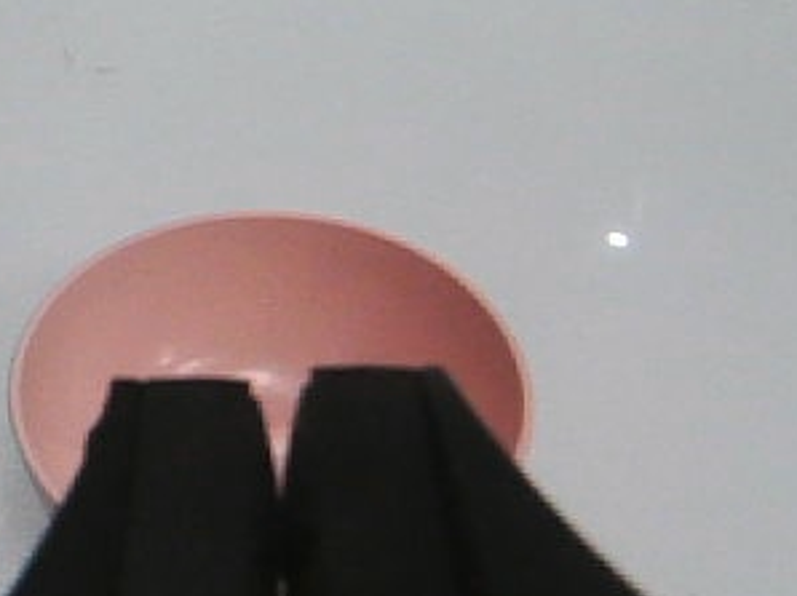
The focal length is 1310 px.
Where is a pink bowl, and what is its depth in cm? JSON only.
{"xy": [252, 298], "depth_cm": 40.5}
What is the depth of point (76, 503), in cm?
9.7
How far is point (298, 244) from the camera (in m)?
0.402
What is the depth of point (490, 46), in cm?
61.5
